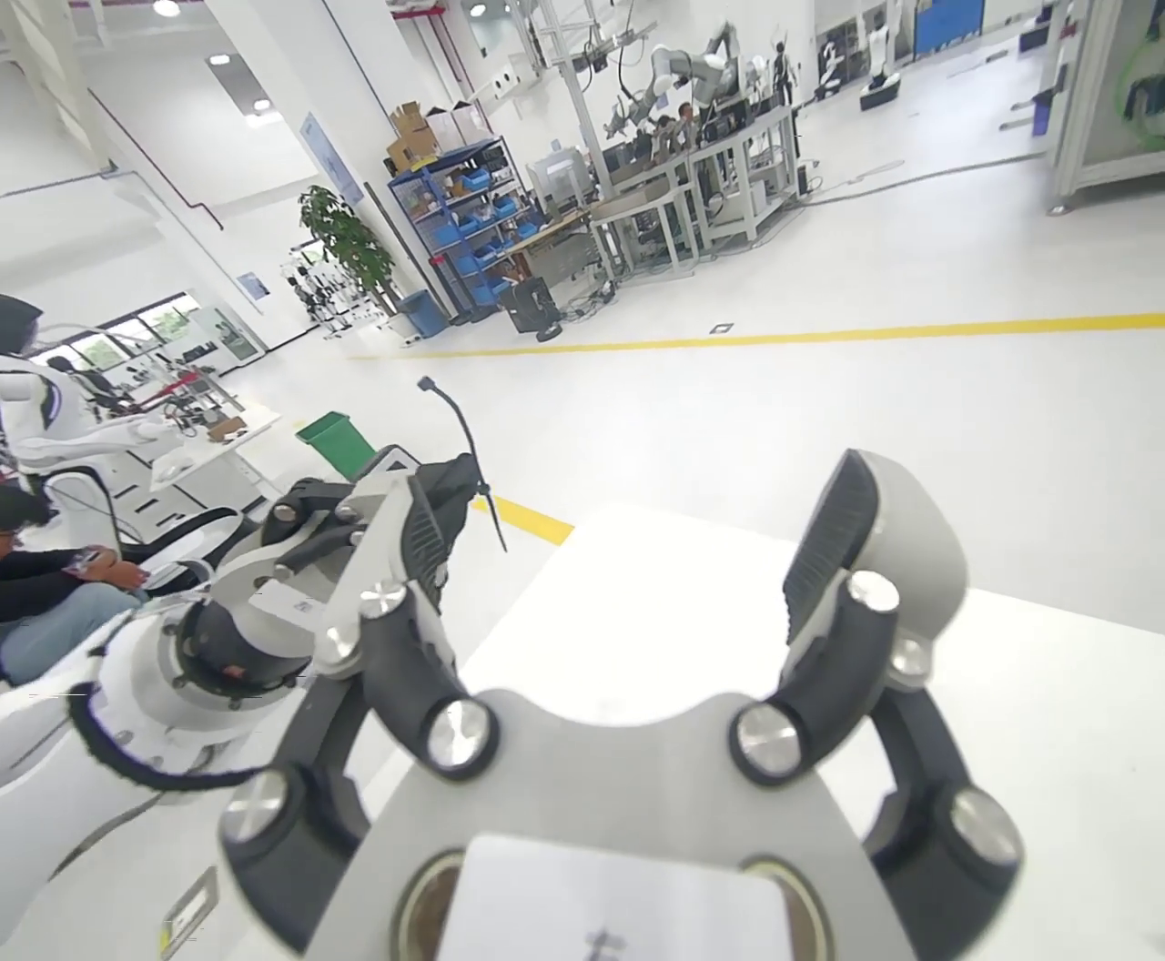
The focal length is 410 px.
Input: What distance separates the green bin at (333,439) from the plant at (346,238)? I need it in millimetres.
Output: It comes to 3764 mm.
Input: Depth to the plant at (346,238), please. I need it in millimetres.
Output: That's 4703 mm.
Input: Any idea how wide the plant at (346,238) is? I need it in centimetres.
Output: Somewhere near 52.6 cm.
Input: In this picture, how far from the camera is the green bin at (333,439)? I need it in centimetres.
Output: Depth: 224.8 cm.
